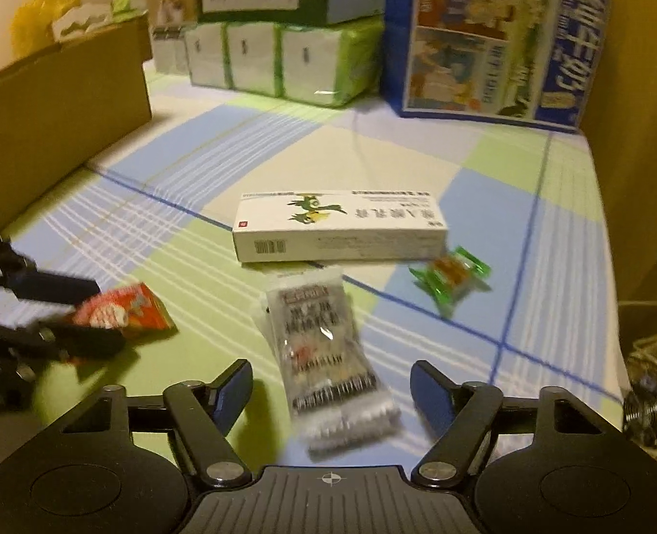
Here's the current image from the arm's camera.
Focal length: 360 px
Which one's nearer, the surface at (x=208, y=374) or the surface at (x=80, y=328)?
Of the surface at (x=208, y=374) and the surface at (x=80, y=328), the camera is closer to the surface at (x=80, y=328).
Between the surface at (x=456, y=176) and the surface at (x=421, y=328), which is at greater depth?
When the surface at (x=456, y=176) and the surface at (x=421, y=328) are compared by camera distance, the farther is the surface at (x=456, y=176).
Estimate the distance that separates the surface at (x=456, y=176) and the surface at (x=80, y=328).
The 3D distance between the surface at (x=456, y=176) and the surface at (x=80, y=328) comes to 29.9 centimeters.
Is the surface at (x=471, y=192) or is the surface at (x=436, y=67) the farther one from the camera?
Seen from the camera, of the surface at (x=471, y=192) and the surface at (x=436, y=67) the further one is the surface at (x=436, y=67).
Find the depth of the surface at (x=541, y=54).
The depth of the surface at (x=541, y=54) is 32.4 centimeters.
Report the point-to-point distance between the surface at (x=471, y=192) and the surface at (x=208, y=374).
Between the surface at (x=471, y=192) and the surface at (x=208, y=374), the distance is 24.1 centimeters.
